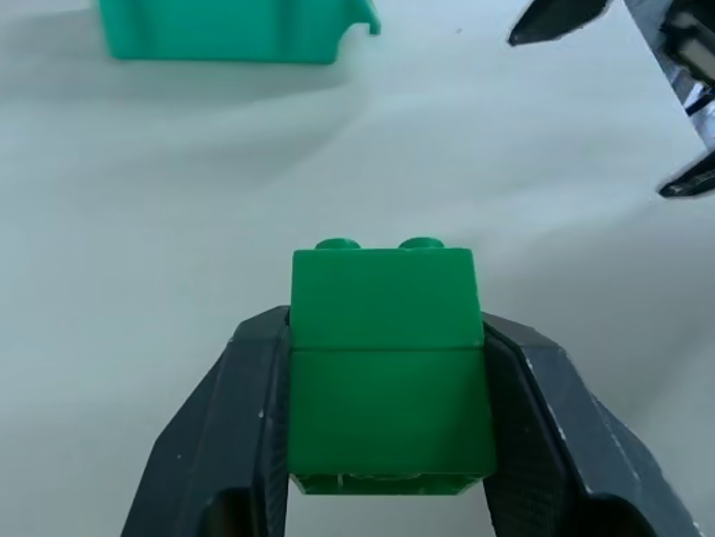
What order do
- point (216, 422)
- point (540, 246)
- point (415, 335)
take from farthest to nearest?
point (540, 246), point (415, 335), point (216, 422)

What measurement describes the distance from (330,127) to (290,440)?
0.828 feet

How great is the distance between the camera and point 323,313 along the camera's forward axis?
89 millimetres

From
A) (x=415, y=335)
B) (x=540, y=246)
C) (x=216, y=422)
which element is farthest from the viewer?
(x=540, y=246)

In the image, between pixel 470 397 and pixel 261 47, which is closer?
pixel 470 397

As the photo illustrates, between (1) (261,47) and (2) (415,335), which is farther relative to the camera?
(1) (261,47)

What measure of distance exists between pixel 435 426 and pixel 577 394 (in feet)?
0.07

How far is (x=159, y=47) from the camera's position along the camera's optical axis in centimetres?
31.6

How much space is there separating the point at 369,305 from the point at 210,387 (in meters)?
0.03

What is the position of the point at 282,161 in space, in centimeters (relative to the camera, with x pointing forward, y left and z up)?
(28.4, 3.9, 5.6)

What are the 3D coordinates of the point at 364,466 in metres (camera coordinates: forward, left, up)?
(0.079, -0.001, -0.029)

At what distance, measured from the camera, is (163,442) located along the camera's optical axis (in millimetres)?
62

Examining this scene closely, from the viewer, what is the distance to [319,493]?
0.09 metres

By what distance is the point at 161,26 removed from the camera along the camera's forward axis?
307mm

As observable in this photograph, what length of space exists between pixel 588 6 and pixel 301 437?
0.681ft

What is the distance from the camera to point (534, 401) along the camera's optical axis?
2.67 inches

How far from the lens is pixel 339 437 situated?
8.0 cm

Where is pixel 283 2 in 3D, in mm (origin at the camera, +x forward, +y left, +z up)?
(299, 41, 145)

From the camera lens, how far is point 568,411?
0.212ft

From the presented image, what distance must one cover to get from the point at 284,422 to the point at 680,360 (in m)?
0.20

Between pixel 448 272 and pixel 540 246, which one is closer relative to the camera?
pixel 448 272

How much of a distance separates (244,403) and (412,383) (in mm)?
28

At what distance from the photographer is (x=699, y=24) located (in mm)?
202
